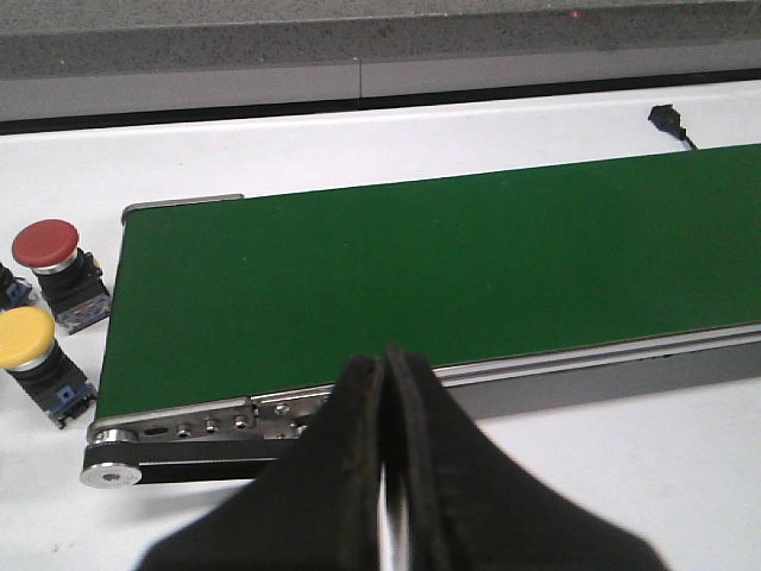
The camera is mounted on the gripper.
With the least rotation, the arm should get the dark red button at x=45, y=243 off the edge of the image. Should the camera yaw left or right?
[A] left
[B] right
[B] right
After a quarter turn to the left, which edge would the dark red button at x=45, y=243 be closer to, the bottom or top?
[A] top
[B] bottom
[B] bottom
